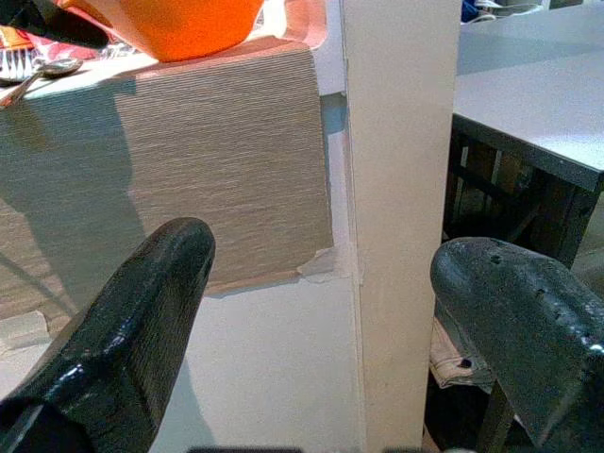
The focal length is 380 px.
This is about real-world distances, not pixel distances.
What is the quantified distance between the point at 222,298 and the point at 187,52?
232 mm

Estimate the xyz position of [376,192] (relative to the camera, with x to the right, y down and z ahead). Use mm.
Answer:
(70, -28, 363)

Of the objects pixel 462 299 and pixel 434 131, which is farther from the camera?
pixel 434 131

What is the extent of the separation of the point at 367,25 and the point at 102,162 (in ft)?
0.740

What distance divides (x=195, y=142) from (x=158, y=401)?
253 millimetres

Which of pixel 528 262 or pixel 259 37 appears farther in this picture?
pixel 259 37

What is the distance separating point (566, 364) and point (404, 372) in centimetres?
50.1

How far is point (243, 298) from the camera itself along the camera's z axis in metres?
0.398

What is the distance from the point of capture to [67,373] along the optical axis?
2.14 inches

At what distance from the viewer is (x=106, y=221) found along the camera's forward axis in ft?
1.027

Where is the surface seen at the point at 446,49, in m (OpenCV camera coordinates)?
(0.118, -0.141, 0.311)

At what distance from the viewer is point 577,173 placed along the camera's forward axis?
276mm

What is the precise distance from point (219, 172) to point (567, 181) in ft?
0.912

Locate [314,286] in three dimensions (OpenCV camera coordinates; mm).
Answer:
(14, 70, 415)

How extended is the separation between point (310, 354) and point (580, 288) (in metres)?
0.433

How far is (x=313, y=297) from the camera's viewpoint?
0.423 metres

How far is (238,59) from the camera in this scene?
0.278 meters

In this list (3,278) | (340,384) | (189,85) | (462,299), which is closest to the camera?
(462,299)

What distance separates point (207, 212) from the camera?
0.331 meters

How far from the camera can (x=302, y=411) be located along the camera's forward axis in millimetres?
525

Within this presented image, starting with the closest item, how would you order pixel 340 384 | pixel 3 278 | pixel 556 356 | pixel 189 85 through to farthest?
pixel 556 356
pixel 189 85
pixel 3 278
pixel 340 384

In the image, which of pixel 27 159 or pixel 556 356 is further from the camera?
pixel 27 159

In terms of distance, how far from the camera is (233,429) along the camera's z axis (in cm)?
51.1
